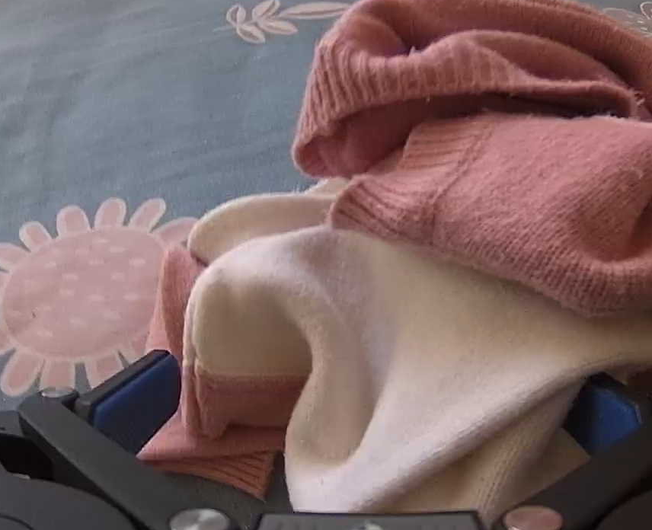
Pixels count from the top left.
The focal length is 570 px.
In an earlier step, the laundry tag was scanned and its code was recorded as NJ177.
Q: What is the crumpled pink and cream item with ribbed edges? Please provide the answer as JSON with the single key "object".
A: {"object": "knitted garment"}
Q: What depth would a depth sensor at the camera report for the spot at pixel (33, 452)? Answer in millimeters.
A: 87mm
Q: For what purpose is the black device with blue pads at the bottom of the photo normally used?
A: Grasping and holding objects
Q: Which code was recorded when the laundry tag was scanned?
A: The recorded laundry tag code was NJ177.
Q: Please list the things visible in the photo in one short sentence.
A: The photo shows a pink and cream knitted garment, a blue fabric with a floral pattern, and a black gripper with blue pads.
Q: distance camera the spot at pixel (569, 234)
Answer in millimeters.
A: 115mm
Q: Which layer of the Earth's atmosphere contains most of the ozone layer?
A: The stratosphere
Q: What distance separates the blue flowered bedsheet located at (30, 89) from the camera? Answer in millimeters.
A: 402mm
